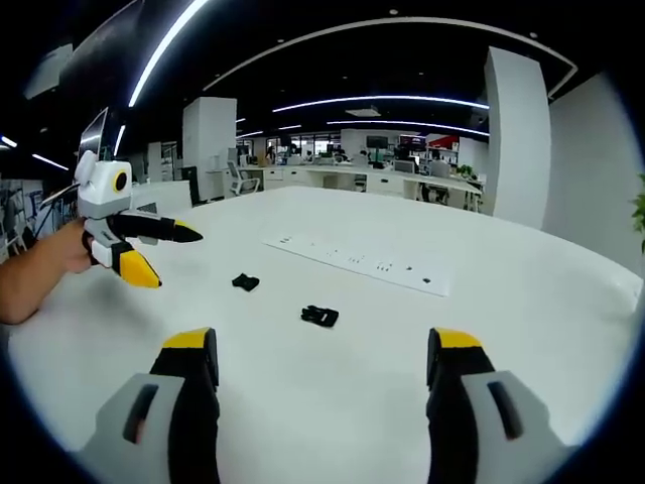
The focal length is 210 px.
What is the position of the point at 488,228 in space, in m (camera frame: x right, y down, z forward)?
(0.463, -0.030, 0.455)

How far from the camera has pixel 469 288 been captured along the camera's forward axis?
0.709 ft

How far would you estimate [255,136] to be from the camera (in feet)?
16.71

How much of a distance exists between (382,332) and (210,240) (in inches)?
13.04

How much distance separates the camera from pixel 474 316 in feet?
0.56

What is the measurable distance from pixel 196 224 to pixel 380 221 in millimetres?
438

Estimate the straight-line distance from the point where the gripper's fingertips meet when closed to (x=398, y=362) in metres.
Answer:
0.06

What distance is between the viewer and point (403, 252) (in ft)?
1.04

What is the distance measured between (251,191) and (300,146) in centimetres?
240.8

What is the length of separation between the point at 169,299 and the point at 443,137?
5.96 m

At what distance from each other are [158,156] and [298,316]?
5.84m

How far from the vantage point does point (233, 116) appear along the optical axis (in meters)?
4.07

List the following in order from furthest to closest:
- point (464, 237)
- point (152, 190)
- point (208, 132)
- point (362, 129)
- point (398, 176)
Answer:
1. point (362, 129)
2. point (208, 132)
3. point (398, 176)
4. point (152, 190)
5. point (464, 237)

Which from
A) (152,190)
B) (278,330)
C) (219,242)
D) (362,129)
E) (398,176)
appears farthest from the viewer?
(362,129)

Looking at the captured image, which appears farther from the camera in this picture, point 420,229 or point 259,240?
point 420,229

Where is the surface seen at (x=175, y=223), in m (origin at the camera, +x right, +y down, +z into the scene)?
(-0.204, -0.022, 0.248)

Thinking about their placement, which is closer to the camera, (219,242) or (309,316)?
(309,316)

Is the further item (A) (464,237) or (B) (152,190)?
(B) (152,190)

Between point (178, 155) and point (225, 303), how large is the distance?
574.5cm

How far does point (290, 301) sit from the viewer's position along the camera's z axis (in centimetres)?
20.8

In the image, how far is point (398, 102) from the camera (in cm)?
395.4

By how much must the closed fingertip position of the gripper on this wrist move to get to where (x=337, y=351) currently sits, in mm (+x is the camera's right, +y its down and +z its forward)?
(1, 33, 23)

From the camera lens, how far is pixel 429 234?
15.59 inches

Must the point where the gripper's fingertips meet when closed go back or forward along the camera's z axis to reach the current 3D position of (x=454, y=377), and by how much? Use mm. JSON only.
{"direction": "back", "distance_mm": 72}

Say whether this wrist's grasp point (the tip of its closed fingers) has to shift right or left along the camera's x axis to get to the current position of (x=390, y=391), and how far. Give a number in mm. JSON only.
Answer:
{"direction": "right", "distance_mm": 36}

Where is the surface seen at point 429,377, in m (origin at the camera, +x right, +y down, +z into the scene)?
(0.050, 0.063, 0.073)

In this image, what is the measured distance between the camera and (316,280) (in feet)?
0.81
